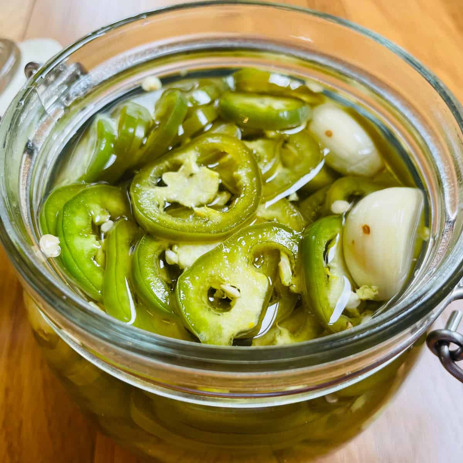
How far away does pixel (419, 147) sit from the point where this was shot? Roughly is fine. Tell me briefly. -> Approximately 0.19 m.
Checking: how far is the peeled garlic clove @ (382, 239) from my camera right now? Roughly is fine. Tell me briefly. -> About 0.16 m from the camera.
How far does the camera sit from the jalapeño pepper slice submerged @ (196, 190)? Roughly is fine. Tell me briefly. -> Approximately 0.17 m.
